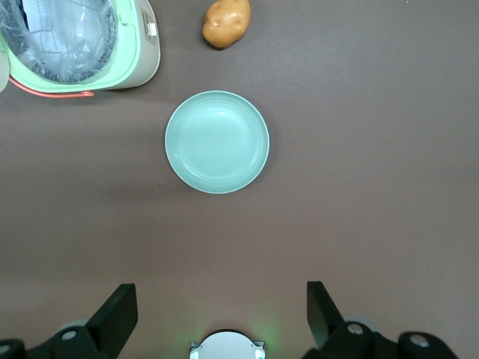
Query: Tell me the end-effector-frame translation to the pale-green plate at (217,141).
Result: 4.2 centimetres left, 7.5 centimetres up, 42.3 centimetres forward
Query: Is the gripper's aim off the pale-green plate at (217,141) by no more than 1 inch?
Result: no
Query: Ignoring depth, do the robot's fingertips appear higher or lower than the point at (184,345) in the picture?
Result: higher
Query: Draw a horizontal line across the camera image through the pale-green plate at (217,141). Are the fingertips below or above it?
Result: below
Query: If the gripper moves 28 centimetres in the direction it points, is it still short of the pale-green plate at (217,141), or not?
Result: yes
